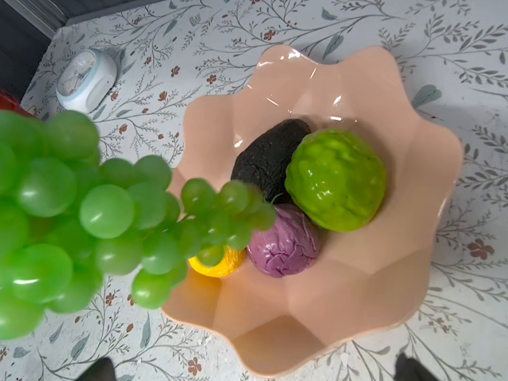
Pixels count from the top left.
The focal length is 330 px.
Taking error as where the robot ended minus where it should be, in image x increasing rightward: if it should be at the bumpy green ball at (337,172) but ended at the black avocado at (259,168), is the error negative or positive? negative
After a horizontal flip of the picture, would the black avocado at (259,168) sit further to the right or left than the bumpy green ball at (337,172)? right
